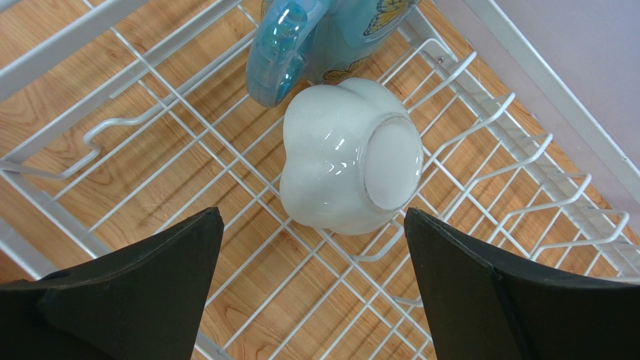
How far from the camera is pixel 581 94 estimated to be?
277 millimetres

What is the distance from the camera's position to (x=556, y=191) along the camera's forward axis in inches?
10.19

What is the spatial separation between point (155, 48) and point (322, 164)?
0.412ft

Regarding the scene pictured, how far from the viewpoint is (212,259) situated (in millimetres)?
136

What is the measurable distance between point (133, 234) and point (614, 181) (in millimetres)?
436

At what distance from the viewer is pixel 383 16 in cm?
15.0

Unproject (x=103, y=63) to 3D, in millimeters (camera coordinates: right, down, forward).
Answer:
(-159, -87, 239)

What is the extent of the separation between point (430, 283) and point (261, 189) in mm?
162

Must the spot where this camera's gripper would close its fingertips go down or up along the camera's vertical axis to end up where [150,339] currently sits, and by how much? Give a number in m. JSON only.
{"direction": "down", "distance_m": 0.027}

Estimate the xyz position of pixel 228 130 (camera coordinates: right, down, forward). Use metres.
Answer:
(-0.068, -0.038, 0.253)

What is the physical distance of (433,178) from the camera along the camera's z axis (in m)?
0.283

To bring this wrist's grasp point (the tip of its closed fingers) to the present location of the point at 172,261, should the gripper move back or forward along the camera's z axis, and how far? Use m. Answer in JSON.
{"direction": "back", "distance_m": 0.050}

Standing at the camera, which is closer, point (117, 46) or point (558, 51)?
point (117, 46)

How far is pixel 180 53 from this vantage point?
25.2cm

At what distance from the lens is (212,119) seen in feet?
0.825

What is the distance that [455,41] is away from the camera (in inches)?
12.40

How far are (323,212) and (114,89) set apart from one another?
14.5 cm

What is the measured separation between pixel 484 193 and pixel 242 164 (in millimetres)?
213

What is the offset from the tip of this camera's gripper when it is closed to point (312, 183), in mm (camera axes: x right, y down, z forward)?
(-1, -15, 14)

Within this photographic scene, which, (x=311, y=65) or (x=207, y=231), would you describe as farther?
(x=311, y=65)

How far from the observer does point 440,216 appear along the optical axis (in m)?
0.280

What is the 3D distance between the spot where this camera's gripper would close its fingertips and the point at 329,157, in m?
0.030

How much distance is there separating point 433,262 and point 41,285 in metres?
0.109

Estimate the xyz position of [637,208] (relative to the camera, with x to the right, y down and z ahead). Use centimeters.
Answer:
(32.2, 3.0, 32.1)

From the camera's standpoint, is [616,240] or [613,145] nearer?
[613,145]

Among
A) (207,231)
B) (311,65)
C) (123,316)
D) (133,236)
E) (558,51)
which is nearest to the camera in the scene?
(123,316)

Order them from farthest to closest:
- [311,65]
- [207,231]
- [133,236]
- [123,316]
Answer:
[133,236], [311,65], [207,231], [123,316]
